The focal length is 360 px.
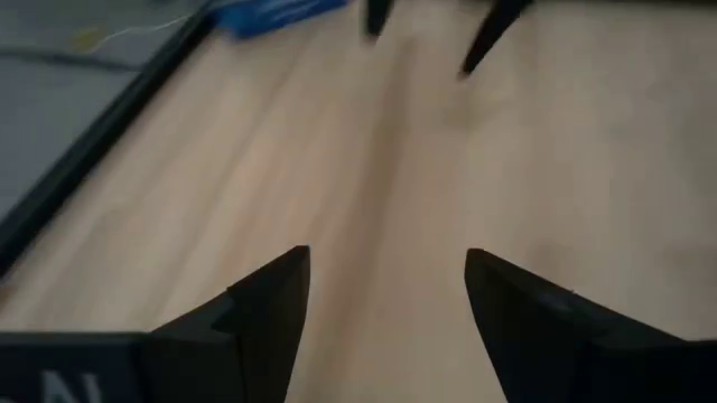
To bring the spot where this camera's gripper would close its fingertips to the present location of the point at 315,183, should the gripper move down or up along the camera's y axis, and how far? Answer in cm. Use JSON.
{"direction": "up", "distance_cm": 3.8}

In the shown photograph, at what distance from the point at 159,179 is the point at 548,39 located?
434mm

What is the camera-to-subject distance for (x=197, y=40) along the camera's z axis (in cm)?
43.7

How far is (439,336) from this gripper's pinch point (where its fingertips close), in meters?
0.145

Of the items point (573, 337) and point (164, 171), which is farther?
point (164, 171)

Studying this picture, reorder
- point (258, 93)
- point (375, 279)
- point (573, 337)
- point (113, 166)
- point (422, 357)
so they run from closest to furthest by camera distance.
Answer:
point (573, 337) → point (422, 357) → point (375, 279) → point (113, 166) → point (258, 93)

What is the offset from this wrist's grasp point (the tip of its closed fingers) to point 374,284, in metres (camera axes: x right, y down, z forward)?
(-0.001, 0.036, 0.144)

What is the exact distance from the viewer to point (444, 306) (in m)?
0.244

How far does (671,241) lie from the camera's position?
0.262m

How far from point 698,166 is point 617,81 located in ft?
0.379

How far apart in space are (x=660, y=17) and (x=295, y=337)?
55.8cm

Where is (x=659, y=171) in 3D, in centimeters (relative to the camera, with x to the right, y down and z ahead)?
(24.7, -2.8, 29.8)

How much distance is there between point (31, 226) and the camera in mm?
285

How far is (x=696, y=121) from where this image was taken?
32.8 centimetres

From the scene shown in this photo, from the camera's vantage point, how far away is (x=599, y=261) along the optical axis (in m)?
0.256

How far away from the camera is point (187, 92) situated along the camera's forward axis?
1.270 feet

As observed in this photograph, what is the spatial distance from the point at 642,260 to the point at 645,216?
40 mm

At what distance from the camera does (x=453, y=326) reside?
0.236 metres

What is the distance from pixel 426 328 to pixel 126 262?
0.226 m

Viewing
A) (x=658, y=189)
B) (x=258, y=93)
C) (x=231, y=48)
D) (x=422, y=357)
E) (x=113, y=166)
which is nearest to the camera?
(x=422, y=357)

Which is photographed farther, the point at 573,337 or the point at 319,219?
the point at 319,219

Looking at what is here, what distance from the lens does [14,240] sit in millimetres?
276

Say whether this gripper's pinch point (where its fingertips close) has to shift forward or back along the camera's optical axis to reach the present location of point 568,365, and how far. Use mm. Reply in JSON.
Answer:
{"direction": "back", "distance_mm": 46}

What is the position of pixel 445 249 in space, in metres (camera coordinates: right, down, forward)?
(0.062, 0.032, 0.267)

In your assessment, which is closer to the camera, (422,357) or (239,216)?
(422,357)

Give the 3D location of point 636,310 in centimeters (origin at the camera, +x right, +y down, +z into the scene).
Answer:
(18.1, 6.9, 23.6)

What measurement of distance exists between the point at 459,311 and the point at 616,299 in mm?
106
